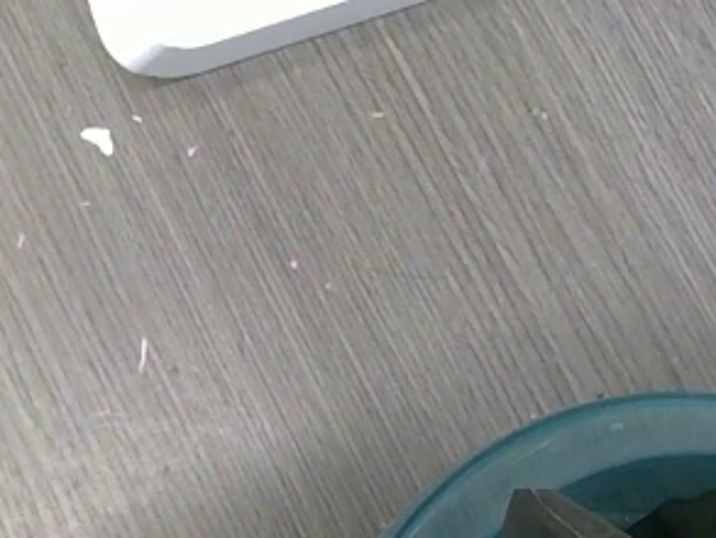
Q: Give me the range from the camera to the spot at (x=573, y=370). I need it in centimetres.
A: About 31.1 cm.
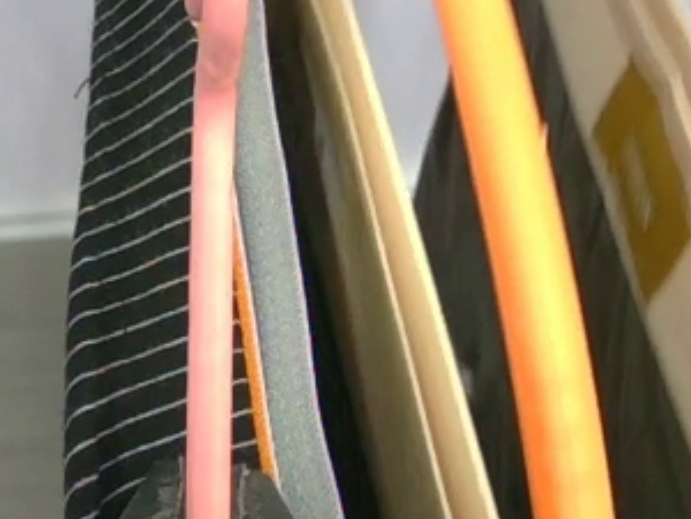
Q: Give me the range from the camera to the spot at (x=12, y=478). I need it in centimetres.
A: About 56.3 cm.
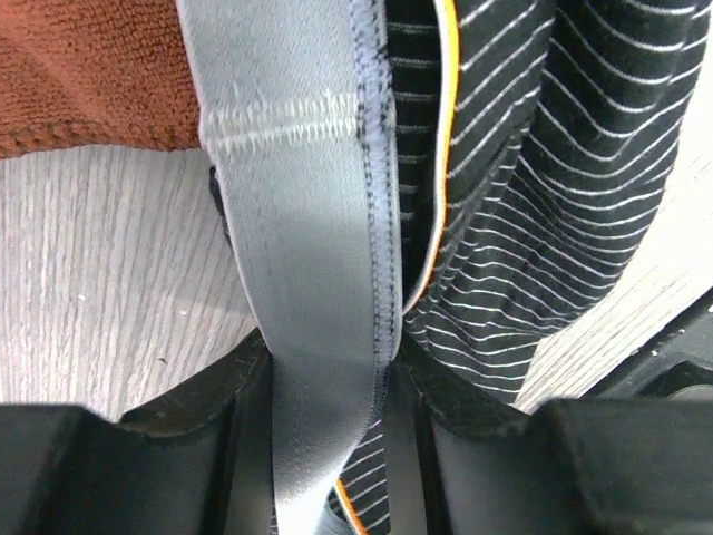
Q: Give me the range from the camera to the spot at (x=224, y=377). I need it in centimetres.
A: About 9.3 cm.
